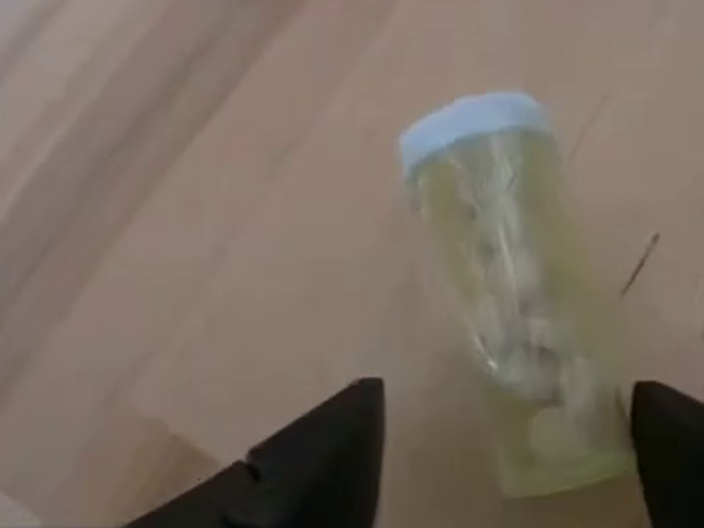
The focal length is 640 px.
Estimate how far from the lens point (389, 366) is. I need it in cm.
12.1 centimetres
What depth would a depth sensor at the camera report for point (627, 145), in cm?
12.5 centimetres
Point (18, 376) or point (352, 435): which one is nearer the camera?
point (352, 435)
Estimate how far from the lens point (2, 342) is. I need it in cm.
13.8 centimetres
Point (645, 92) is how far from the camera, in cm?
12.8 centimetres
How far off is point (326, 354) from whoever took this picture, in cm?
12.4 centimetres
